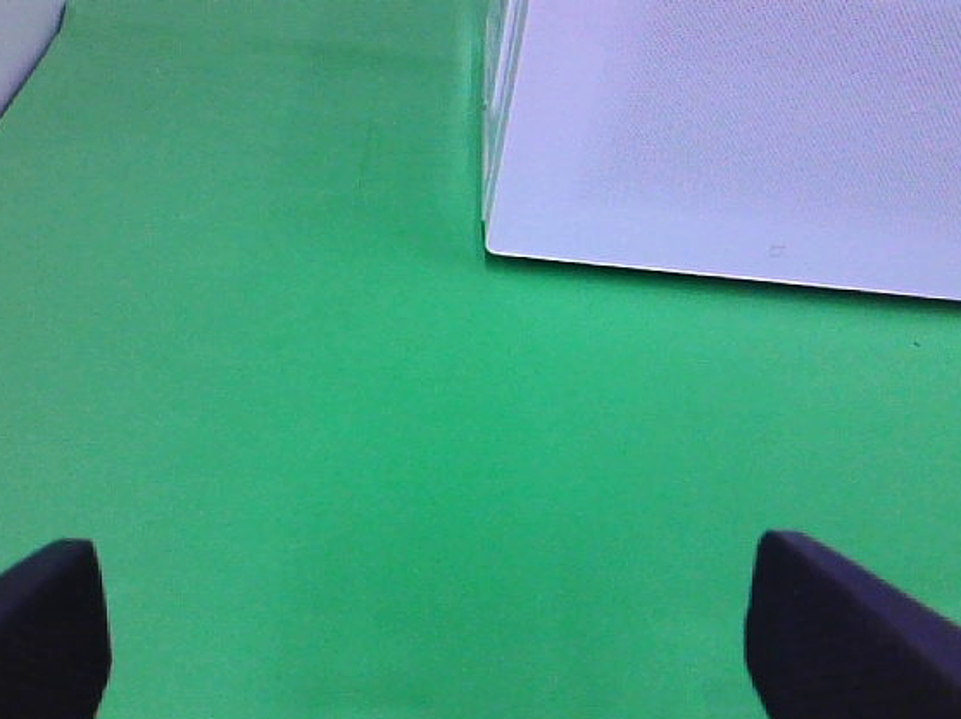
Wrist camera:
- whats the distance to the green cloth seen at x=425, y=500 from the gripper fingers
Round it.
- 31cm
